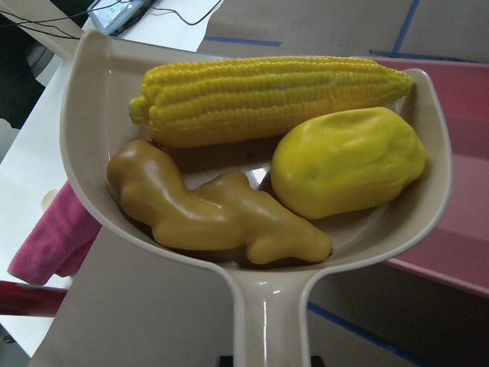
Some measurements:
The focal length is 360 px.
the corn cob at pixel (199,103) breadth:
4.6 centimetres
